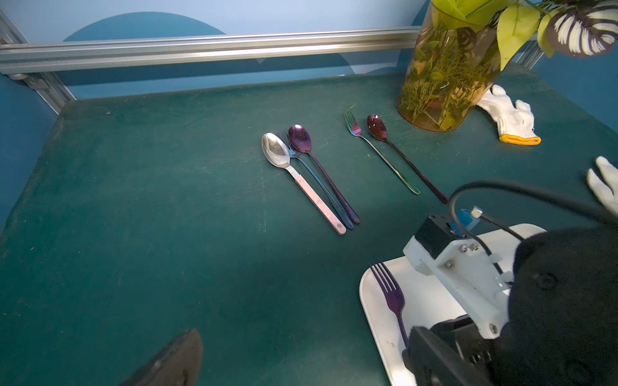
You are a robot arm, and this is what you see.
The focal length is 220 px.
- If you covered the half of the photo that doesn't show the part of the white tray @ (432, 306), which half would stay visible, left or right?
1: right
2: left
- 1
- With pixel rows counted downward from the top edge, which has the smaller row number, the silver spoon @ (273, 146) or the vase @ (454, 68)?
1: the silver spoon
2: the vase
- 2
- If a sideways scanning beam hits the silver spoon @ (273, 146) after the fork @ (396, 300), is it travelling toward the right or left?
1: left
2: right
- 1
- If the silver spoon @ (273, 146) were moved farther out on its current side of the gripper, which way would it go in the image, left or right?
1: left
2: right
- 1
